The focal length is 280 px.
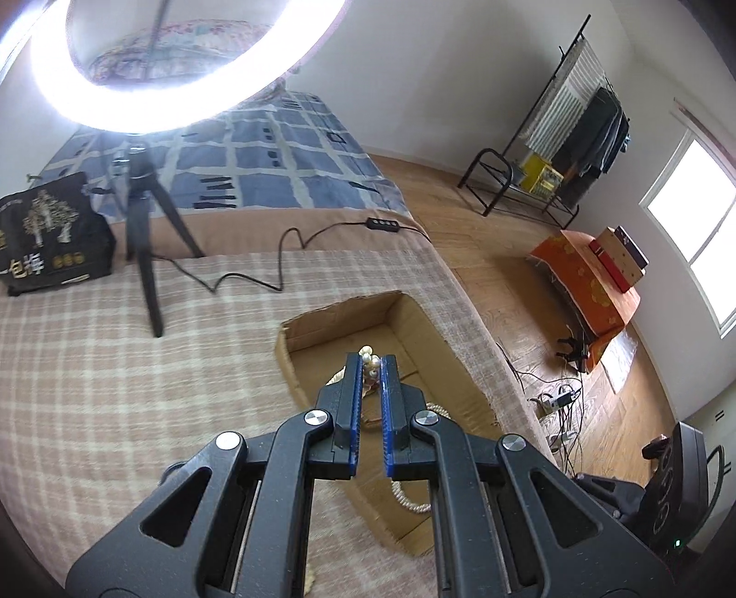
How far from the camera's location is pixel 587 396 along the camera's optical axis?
97.5 centimetres

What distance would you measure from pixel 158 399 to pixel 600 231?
127.52 inches

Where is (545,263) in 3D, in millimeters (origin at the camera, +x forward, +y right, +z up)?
(1413, 1026, 157)

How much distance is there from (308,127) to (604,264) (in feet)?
5.869

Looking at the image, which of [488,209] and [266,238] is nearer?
[266,238]

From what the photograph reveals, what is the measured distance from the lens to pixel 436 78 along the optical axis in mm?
1308

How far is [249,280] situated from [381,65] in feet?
4.783

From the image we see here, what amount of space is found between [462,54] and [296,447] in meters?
1.916

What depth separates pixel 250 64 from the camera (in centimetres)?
13.9

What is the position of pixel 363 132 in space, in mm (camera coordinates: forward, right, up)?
(1500, -33, 934)

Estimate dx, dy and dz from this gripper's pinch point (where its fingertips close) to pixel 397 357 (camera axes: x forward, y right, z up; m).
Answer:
(0.219, 0.036, -0.049)

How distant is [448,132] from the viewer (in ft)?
5.503

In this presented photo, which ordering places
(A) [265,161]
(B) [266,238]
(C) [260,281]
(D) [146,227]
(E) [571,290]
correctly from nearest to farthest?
(D) [146,227] → (C) [260,281] → (B) [266,238] → (A) [265,161] → (E) [571,290]

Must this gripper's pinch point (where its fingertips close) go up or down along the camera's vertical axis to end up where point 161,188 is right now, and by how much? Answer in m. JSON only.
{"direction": "up", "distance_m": 0.138}

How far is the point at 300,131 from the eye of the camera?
2.536ft

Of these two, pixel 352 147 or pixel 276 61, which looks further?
pixel 352 147

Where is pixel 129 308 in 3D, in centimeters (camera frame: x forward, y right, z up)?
(25.0, -28.8, -2.2)

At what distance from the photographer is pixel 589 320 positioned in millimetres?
1194

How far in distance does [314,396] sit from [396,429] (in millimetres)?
227

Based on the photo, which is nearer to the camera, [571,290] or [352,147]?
[352,147]

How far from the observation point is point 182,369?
0.797ft

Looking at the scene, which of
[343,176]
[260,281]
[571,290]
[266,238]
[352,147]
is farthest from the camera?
[571,290]

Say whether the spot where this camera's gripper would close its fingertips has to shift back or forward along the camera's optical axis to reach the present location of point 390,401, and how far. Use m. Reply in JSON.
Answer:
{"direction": "back", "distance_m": 0.043}

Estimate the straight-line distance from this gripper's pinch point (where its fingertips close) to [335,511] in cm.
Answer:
19.8

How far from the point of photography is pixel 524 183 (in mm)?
1752

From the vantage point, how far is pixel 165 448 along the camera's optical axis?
0.611 ft

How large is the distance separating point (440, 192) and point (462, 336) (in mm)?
1430
